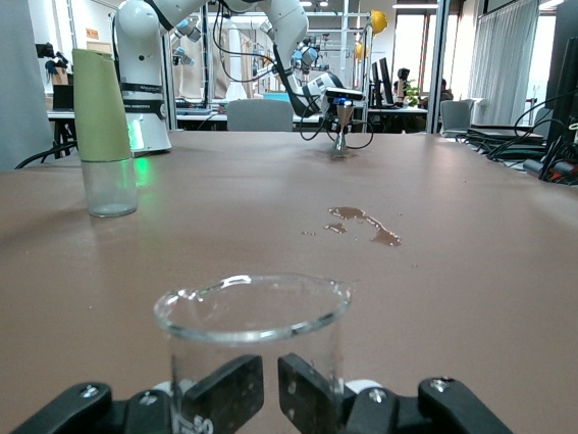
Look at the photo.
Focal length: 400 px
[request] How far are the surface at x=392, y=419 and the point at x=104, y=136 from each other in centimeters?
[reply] 56.7 cm.
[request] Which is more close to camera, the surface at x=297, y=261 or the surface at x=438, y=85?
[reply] The surface at x=297, y=261.
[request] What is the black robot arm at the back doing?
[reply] The arm at the back is white, not black.
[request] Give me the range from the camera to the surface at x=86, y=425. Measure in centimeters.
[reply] 9.7 cm.
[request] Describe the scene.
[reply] A black gripper is at a clear glass in the foreground, over a brown table with a small puddle of liquid. A clear container with a green upper part stands on the left, and a white robot arm reaches over the far side. Behind it are desks, monitors, cables and windows.
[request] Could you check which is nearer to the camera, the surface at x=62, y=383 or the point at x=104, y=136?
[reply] The surface at x=62, y=383.
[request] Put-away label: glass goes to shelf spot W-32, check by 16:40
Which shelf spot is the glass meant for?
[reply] The glass goes to shelf spot W-32.
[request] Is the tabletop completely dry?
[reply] No, there's a small spill on it.
